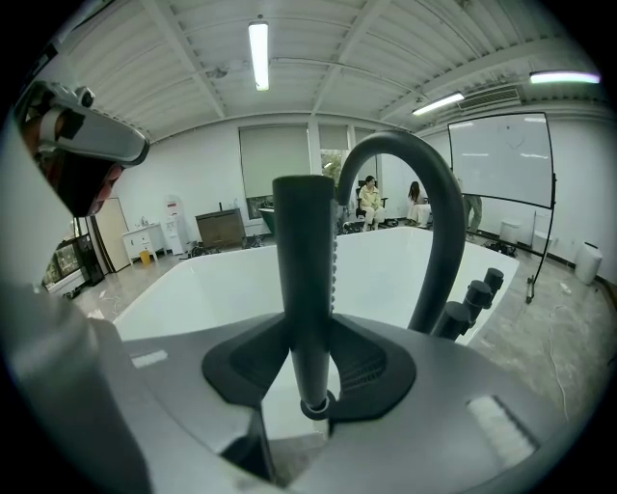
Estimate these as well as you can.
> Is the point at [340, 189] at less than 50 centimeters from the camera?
yep
